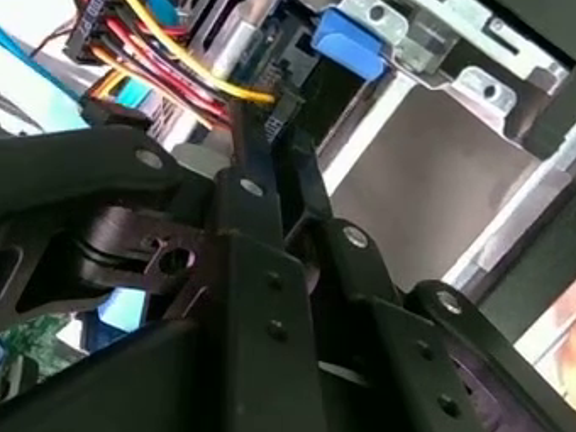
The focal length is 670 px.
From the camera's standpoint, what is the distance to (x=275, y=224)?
4.47 inches

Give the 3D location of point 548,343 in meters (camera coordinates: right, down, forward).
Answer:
(0.163, 0.080, 0.447)

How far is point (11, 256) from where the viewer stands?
0.286 feet

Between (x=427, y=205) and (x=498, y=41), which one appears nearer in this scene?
(x=498, y=41)

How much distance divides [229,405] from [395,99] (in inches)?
4.53

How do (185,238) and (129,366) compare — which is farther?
(185,238)

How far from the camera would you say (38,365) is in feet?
1.088

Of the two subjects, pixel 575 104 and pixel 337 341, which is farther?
pixel 575 104

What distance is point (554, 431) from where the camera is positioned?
0.332ft

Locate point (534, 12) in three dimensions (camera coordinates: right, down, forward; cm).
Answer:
(5.1, -4.3, 14.5)

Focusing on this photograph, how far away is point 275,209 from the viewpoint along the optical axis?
0.119 metres

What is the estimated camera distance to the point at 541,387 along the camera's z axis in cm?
11.2

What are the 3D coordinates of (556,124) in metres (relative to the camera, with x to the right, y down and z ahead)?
(0.063, -0.022, 0.164)

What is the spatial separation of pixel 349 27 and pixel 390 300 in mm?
71

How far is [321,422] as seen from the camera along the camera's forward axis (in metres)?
0.075

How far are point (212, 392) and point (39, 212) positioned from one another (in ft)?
0.112

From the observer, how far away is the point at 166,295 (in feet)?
0.384

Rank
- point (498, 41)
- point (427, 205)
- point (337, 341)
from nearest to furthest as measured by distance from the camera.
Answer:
1. point (337, 341)
2. point (498, 41)
3. point (427, 205)

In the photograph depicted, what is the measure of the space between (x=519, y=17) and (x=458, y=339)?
0.073 metres

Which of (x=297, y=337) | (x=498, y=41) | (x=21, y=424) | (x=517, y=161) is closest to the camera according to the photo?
(x=21, y=424)

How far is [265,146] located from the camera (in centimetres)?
14.4

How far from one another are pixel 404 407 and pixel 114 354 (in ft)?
0.118

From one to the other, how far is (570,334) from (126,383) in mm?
419
